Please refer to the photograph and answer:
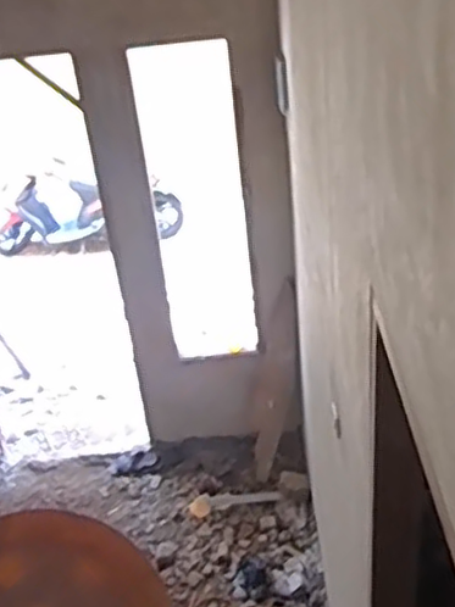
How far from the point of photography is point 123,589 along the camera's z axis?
0.57 m

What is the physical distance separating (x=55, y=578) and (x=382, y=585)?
1254 mm

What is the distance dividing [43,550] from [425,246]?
1.878 feet

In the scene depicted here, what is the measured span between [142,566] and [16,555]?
9.1 cm

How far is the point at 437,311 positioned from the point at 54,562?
517 mm

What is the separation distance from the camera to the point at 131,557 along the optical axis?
1.899ft

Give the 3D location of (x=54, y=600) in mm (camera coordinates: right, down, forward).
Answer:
(-124, 213, 558)

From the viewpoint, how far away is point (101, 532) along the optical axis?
0.58 meters

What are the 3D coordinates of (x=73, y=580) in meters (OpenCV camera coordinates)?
(-0.112, 0.202, 0.566)

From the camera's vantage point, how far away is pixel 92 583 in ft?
1.86

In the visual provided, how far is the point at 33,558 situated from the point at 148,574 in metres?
0.08

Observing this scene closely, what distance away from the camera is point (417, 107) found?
2.963 ft

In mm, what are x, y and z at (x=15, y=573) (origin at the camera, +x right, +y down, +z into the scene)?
(-151, 193, 557)

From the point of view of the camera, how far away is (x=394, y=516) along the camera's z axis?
1.67 meters

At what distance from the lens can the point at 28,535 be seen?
567mm

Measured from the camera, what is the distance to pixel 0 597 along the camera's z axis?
0.55 m

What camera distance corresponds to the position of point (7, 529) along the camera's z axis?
0.56 meters
